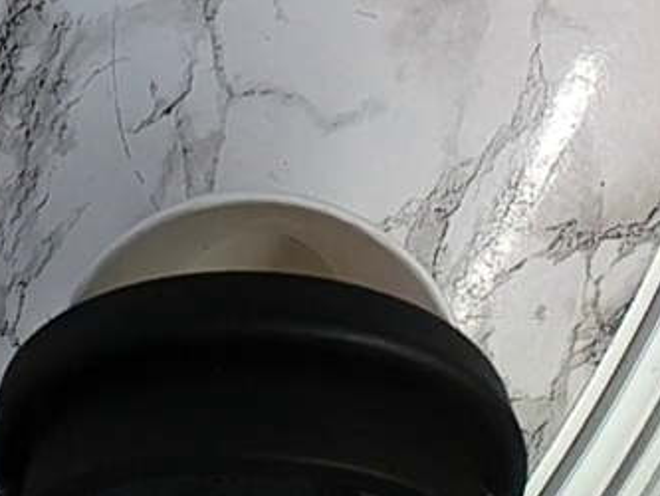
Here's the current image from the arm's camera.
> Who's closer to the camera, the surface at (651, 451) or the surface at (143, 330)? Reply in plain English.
It's the surface at (143, 330).
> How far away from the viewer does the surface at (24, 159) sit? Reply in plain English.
226 mm from the camera.
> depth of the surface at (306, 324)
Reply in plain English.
Approximately 77 mm.
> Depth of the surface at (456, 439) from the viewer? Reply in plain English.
85 mm, roughly.
